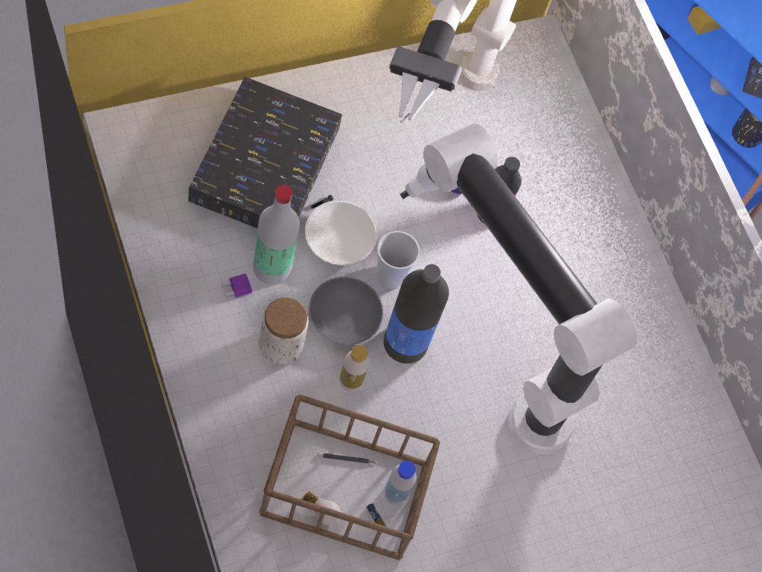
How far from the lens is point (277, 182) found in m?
2.944

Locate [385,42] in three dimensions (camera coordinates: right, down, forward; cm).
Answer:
(1.1, -53.2, 325.7)

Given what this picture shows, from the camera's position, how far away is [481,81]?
3142 millimetres

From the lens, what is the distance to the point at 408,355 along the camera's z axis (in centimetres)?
283.9

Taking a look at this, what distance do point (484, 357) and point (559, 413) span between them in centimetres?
28.6

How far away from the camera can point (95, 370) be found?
3.262 meters

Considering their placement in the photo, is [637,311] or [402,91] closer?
[402,91]

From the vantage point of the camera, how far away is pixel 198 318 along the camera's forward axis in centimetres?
285.6

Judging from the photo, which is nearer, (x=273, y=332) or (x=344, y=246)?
(x=273, y=332)

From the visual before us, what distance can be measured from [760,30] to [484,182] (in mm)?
1217

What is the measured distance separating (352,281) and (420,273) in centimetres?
28.5

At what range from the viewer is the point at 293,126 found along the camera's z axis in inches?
118.34

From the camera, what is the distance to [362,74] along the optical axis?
3150 millimetres

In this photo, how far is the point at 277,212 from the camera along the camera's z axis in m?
2.697

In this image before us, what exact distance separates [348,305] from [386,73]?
0.555 metres

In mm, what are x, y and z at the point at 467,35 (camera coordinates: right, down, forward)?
(188, -542, 3231)
